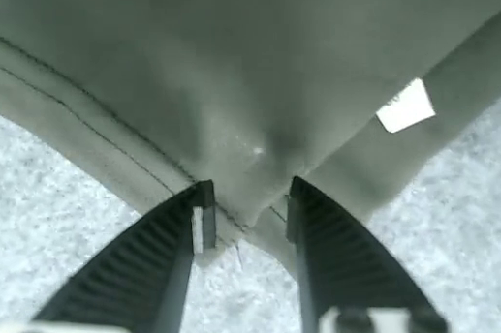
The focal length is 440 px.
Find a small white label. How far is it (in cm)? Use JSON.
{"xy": [405, 105], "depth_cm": 12.7}
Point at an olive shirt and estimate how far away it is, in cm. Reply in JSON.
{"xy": [223, 30], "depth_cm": 12.5}
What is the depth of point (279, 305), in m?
0.164
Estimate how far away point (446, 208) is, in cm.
14.3
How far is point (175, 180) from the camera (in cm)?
13.6
